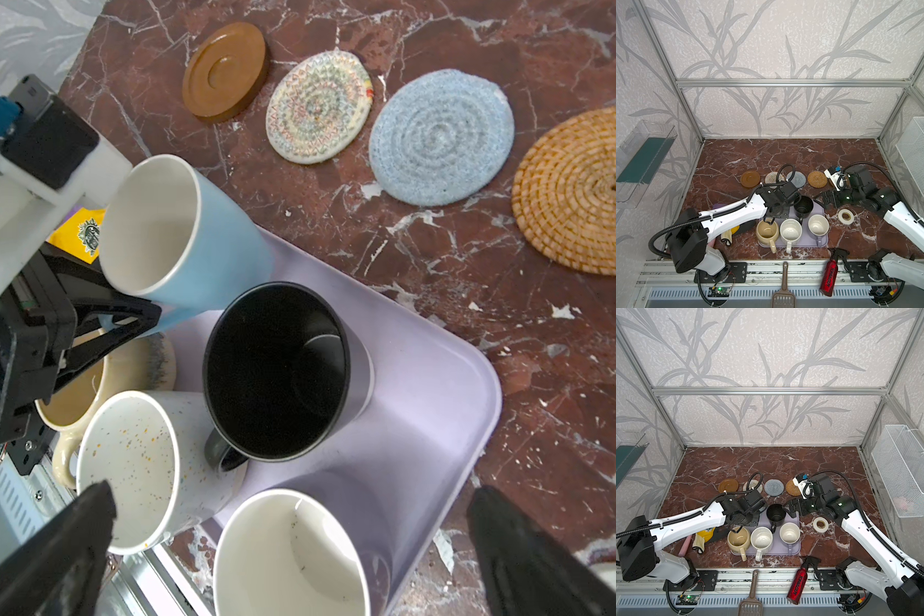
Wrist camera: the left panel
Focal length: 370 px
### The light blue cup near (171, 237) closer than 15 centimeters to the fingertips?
no

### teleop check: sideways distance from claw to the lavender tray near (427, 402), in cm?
right: 10.0

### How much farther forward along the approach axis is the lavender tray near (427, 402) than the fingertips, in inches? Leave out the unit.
5.2

